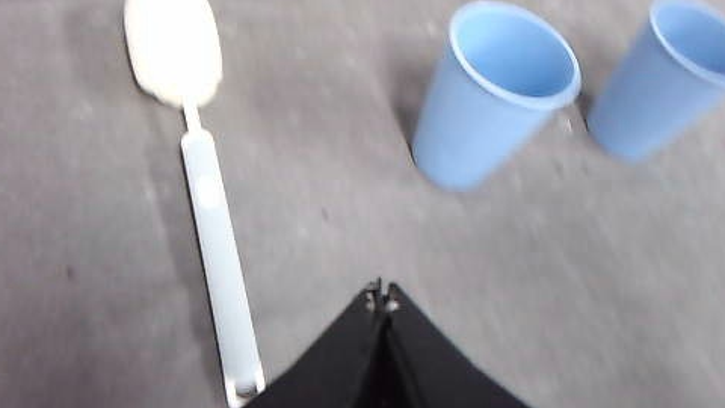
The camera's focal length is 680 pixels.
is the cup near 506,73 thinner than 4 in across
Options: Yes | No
Yes
